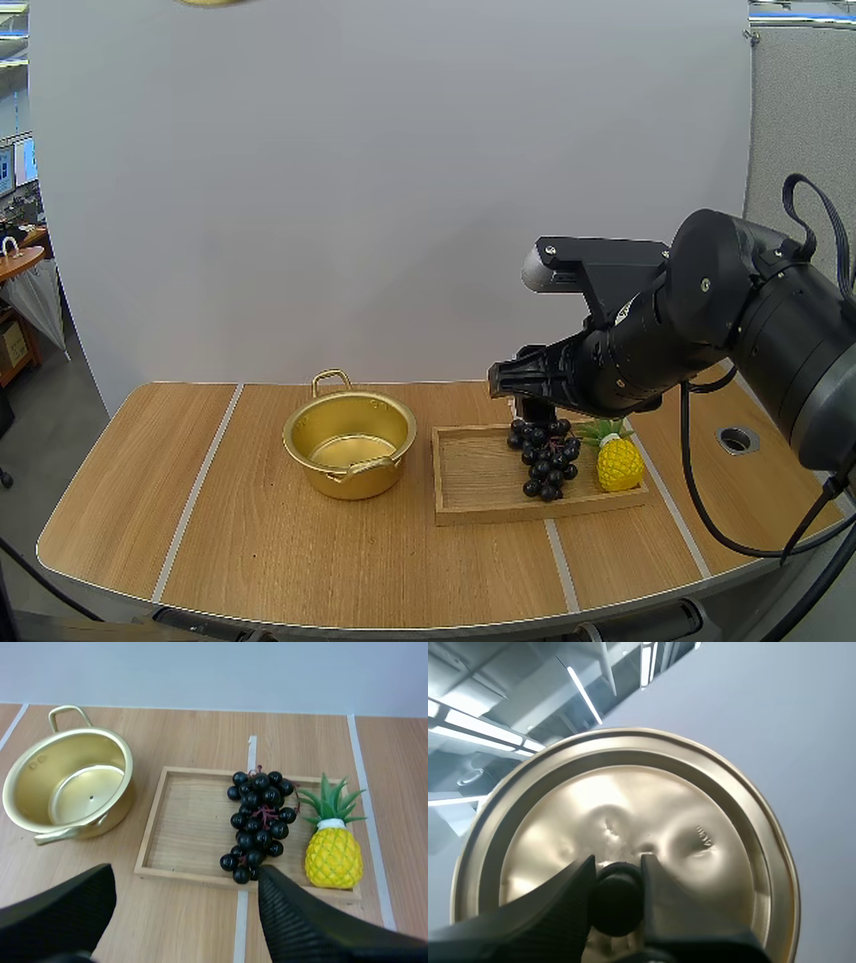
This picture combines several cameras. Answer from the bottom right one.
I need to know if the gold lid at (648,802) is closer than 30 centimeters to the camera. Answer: yes
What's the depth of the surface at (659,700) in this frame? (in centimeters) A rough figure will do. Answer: 31 centimeters
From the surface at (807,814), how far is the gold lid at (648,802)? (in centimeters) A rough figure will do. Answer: 22 centimeters
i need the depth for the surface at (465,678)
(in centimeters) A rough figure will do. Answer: 98 centimeters
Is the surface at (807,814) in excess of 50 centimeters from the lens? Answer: no
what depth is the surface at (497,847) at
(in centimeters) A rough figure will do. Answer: 15 centimeters
